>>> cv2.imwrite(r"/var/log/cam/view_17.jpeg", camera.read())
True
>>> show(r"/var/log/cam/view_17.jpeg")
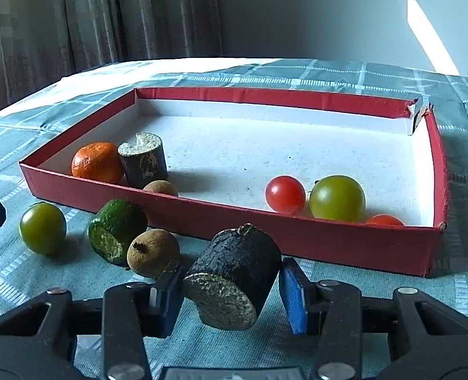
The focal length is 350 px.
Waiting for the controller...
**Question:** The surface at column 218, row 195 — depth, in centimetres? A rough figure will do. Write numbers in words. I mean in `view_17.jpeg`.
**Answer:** Twenty-six centimetres.

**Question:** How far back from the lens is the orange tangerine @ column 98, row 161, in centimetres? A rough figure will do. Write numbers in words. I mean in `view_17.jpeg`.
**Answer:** Twenty-six centimetres.

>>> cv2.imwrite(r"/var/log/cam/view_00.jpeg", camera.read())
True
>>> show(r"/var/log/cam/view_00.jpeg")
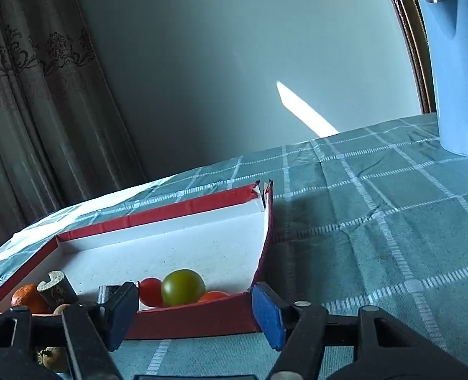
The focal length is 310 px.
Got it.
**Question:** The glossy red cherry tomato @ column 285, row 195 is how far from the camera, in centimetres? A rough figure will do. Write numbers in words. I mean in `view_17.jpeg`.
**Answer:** Twenty-two centimetres.

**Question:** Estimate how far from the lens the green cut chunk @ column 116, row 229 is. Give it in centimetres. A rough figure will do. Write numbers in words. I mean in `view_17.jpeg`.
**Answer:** Twenty centimetres.

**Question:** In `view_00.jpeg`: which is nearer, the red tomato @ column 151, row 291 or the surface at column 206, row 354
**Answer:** The surface at column 206, row 354.

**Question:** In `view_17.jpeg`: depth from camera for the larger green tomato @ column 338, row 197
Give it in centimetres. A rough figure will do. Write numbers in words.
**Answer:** Twenty centimetres.

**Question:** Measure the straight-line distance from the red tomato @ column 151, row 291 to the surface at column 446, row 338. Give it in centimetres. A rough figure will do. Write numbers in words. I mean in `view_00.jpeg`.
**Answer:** Twenty-two centimetres.

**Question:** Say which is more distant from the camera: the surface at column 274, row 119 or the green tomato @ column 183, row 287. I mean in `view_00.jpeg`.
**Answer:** The surface at column 274, row 119.

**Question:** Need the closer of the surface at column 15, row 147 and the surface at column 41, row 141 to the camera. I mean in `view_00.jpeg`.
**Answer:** The surface at column 15, row 147.

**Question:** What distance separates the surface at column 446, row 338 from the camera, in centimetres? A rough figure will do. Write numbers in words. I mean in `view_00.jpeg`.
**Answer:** Thirteen centimetres.

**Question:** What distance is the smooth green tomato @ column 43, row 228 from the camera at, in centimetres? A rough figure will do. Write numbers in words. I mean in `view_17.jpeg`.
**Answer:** Twenty-one centimetres.

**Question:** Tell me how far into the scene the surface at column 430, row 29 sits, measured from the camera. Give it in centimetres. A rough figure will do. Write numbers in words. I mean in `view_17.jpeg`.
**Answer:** Eighty-six centimetres.

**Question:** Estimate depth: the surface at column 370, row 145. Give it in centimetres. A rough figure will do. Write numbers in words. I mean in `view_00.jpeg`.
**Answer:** Forty-eight centimetres.

